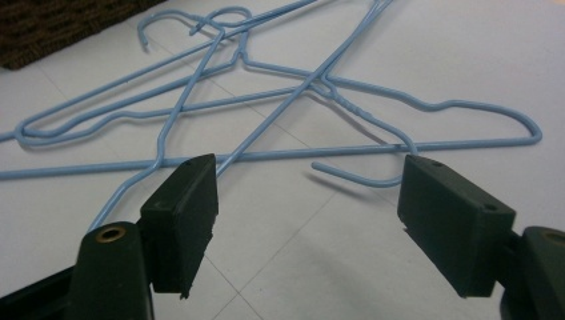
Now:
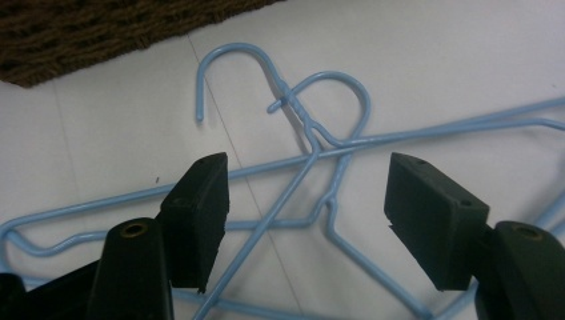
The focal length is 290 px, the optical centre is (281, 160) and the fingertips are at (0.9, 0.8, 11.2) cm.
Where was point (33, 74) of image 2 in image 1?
[21, 56]
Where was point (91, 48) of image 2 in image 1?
[60, 31]
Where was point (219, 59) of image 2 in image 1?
[149, 24]
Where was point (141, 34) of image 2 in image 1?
[93, 18]
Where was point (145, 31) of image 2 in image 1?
[96, 16]
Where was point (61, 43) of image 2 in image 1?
[40, 27]
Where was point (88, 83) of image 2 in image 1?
[63, 58]
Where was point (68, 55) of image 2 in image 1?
[45, 38]
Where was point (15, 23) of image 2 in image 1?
[9, 10]
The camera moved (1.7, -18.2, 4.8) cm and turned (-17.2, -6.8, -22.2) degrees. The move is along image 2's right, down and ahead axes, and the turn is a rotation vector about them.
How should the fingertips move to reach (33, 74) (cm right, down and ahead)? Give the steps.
Match in image 1: (21, 56)
Lens distortion: small
Corrected for the turn = (21, 56) rotated by (17.2, 6.8, 22.2) degrees = (109, -144)
Parallax in y = -144 - 74 = -218 px
Pixels from centre = -144 - 160 = -304 px
Depth = (focal length * move down - pixels from centre * move ahead) / parallax = (290 * (-18.2) - (-304) * 4.8) / (-218) = (-5278 - (-1459.2)) / (-218) = -3818.8 / (-218) = 17.5 cm
Right of the camera: about -15.1 cm
Down from the camera: about -5.3 cm
Offset = (right, down, depth) - fingertips = (-15.1, -5.3, 17.5) - (0.9, 0.8, 11.2) = (-16.0, -6.1, 6.3) cm
Would closing now pinch that exact spot? no
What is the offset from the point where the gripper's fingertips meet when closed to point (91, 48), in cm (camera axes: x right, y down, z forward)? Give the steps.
Match in image 1: (60, 31)
Lens distortion: small
Corrected for the turn = (60, 31) rotated by (17.2, 6.8, 22.2) degrees = (154, -164)
Parallax in y = -164 - 48 = -212 px
Pixels from centre = -164 - 160 = -324 px
Depth = (focal length * move down - pixels from centre * move ahead) / parallax = (290 * (-18.2) - (-324) * 4.8) / (-212) = (-5278 - (-1555.2)) / (-212) = -3722.8 / (-212) = 17.6 cm
Right of the camera = (x - centre x) * depth / focal length = (91 - 281) * 17.6 / 290 = -11.5 cm
Down from the camera = (y - centre y) * depth / focal length = (48 - 160) * 17.6 / 290 = -6.8 cm
Offset = (right, down, depth) - fingertips = (-11.5, -6.8, 17.6) - (0.9, 0.8, 11.2) = (-12.4, -7.6, 6.4) cm
Would closing now pinch that exact spot? no
